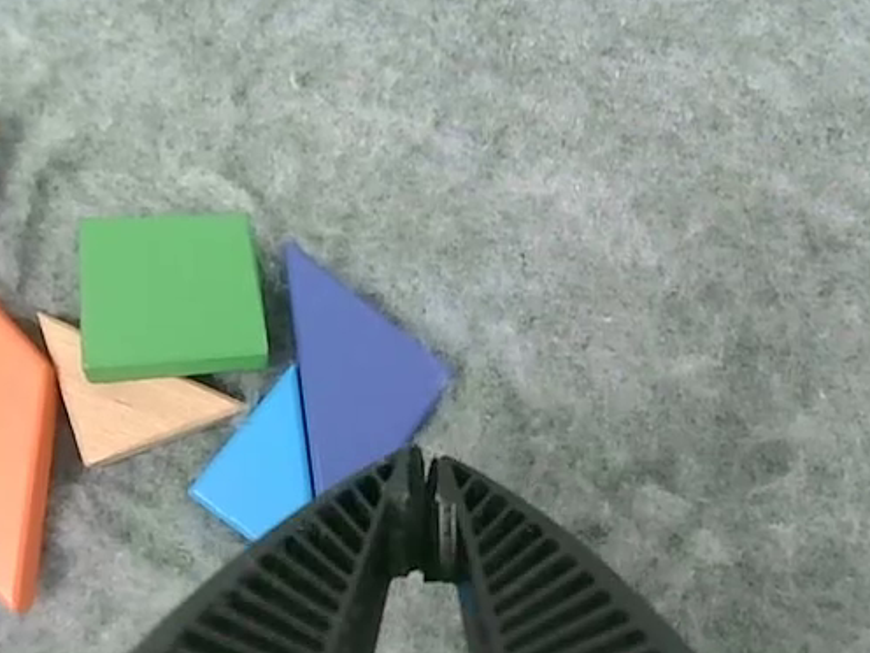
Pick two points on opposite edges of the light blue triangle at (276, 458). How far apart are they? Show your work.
Physical size ≈ 1.9 cm
Opposite edges: (239, 428), (311, 487)
Apparent size = sqrt((311 - 239)^2 + (487 - 428)^2) = 93 px
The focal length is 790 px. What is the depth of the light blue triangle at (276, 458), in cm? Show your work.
Depth = focal length * physical size / apparent size = 790 * 1.9 / 93 = 16.1 cm
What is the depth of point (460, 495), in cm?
11.9
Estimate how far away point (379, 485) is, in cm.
11.9
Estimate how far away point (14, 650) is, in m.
0.154
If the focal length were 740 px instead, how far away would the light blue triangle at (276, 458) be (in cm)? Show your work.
Depth = focal length * physical size / apparent size = 740 * 1.9 / 93 = 15.1 cm
